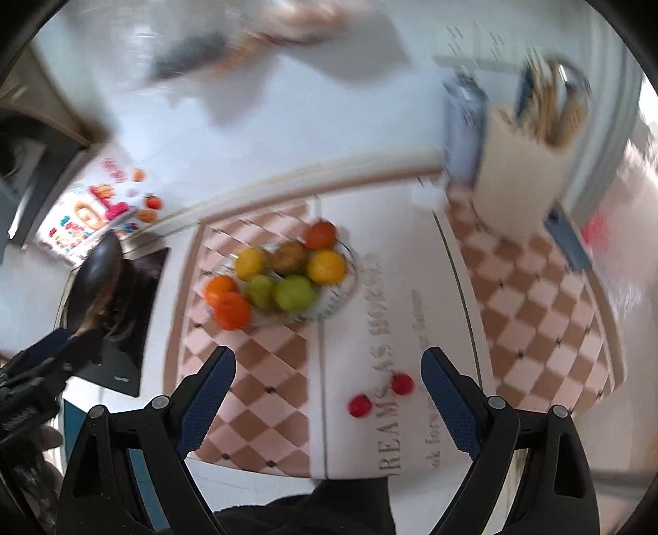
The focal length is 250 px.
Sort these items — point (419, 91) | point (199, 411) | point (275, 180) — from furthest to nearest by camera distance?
point (275, 180) > point (419, 91) > point (199, 411)

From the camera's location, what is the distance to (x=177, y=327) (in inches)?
18.39

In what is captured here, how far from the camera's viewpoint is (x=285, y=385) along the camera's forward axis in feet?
1.189

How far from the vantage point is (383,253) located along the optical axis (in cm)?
43.2

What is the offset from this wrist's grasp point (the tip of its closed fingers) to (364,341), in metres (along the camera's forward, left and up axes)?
(0.237, -0.054, -0.056)

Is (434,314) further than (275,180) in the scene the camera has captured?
No

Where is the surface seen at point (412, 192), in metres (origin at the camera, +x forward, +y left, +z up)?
(0.470, -0.170, 0.174)

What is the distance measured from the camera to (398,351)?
34.7 centimetres

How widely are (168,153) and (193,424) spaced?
1.898ft

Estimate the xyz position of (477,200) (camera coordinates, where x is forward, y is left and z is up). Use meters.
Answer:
(0.400, -0.281, 0.147)

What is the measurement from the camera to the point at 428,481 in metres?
0.243

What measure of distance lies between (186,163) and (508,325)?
27.59 inches

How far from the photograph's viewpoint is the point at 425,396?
30.5 centimetres

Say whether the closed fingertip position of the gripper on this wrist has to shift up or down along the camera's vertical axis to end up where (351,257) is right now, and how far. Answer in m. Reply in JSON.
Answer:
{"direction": "up", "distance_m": 0.072}

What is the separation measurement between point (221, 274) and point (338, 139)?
0.361m

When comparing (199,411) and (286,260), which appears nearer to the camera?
(199,411)

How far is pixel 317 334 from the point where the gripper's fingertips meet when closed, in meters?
0.267

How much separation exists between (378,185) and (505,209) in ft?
0.891

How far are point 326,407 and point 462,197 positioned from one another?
461mm

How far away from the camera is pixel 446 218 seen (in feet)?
1.423

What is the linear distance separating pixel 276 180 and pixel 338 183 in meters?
0.141

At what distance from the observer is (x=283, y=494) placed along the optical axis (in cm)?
83.9

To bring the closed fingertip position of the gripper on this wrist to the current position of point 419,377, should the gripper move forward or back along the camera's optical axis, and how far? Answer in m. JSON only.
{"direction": "forward", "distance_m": 0.192}

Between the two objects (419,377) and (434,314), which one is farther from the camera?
(434,314)

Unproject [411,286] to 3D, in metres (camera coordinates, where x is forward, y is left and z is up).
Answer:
(0.390, -0.134, -0.011)

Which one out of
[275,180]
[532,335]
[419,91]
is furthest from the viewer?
[275,180]

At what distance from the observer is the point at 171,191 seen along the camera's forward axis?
20.84 inches
